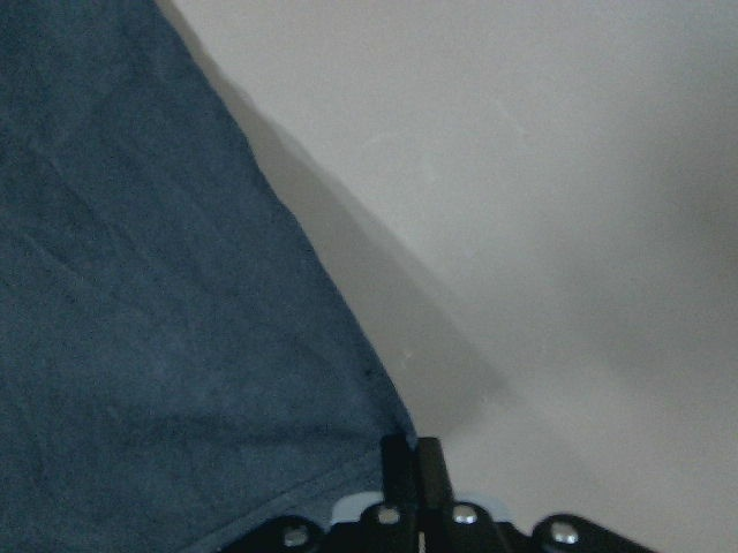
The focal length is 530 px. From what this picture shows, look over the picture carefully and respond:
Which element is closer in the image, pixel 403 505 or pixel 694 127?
pixel 403 505

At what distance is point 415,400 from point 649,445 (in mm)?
95

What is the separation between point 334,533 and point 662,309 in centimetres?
17.0

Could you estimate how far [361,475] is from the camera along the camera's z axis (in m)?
0.187

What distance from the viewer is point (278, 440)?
19.6 centimetres

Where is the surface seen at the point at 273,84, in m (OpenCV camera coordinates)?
(-0.041, -0.080, 0.225)

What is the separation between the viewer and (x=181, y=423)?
20.1 cm

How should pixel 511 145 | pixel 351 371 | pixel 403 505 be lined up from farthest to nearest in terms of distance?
pixel 511 145
pixel 351 371
pixel 403 505

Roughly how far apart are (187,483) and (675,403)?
19.3 centimetres

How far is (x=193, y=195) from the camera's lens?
0.676 feet

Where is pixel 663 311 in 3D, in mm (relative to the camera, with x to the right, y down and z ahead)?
(118, 15, 214)

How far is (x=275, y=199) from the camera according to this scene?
0.684 ft

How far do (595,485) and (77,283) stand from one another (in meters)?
0.220

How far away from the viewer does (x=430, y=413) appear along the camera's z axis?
219 mm

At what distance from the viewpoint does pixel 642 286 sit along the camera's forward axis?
215 mm

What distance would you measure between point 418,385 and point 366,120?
0.112m

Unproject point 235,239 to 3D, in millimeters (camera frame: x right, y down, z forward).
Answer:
(-52, -14, 204)

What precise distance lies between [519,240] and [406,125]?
0.219 ft

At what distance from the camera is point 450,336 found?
219mm

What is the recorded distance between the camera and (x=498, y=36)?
0.220m

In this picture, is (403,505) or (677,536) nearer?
(403,505)

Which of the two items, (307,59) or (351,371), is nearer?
(351,371)

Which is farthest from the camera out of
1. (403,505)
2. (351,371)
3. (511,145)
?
(511,145)
